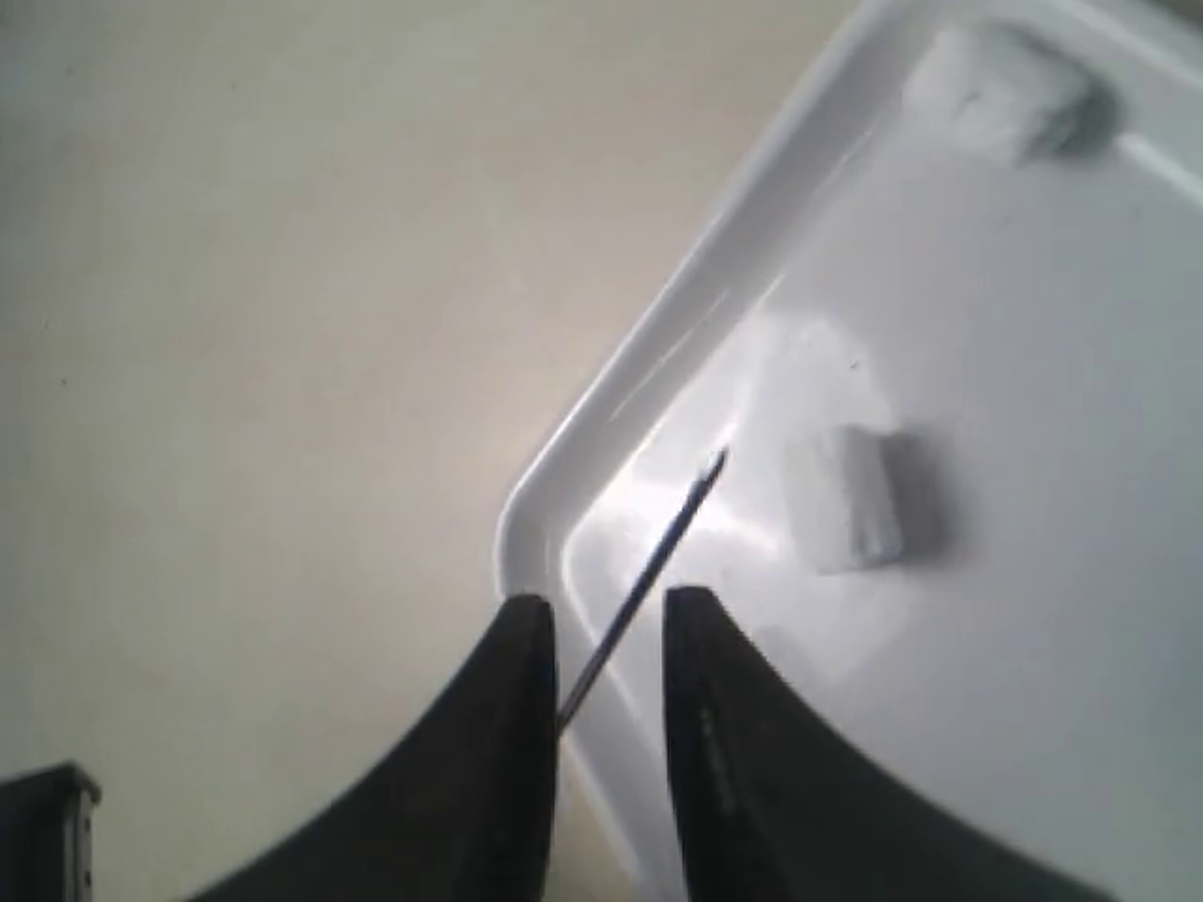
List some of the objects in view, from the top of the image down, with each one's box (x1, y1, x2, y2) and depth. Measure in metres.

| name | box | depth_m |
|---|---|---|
| white tray | [496, 0, 1203, 900] | 0.166 |
| white block | [906, 23, 1092, 165] | 0.167 |
| white block | [786, 427, 904, 573] | 0.174 |

